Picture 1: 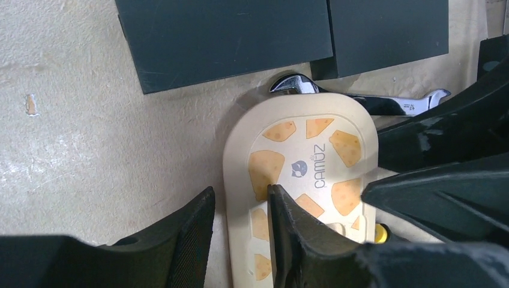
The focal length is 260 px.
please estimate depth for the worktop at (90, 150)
123 millimetres
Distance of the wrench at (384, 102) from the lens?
190 millimetres
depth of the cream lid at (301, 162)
154 millimetres
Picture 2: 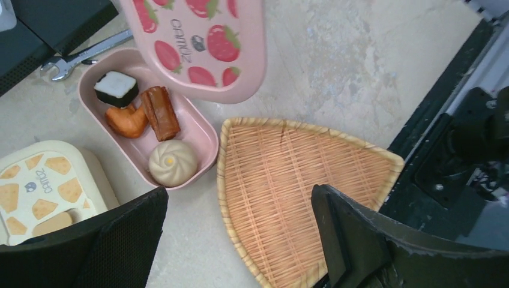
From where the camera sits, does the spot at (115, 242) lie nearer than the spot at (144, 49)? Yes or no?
Yes
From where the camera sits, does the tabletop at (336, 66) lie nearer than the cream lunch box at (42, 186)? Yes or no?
No
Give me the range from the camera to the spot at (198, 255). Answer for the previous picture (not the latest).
98 millimetres
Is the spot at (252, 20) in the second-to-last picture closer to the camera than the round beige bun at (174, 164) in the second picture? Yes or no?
Yes
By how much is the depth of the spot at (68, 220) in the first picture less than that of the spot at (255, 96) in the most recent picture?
252 millimetres
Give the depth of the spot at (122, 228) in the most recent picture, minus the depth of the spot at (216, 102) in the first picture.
-46 millimetres
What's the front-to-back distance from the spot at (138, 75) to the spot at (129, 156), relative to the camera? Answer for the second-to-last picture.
26 millimetres
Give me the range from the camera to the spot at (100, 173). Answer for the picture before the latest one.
126 millimetres
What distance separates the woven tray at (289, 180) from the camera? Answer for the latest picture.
351 millimetres
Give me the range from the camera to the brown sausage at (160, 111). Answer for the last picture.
328 millimetres
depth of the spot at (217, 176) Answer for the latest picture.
319 millimetres
